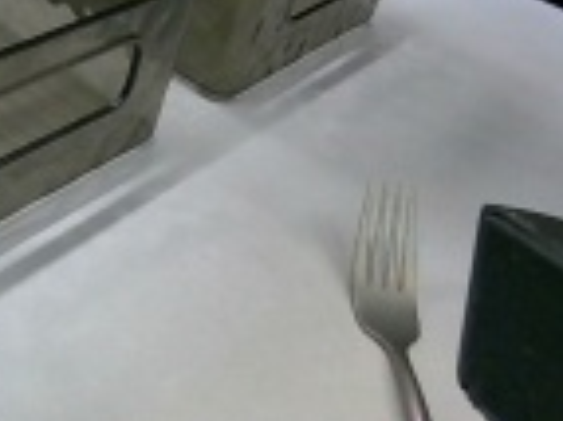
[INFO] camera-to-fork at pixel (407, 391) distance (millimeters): 291
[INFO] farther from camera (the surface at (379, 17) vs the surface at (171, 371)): surface at (379, 17)
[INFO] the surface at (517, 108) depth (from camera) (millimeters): 467
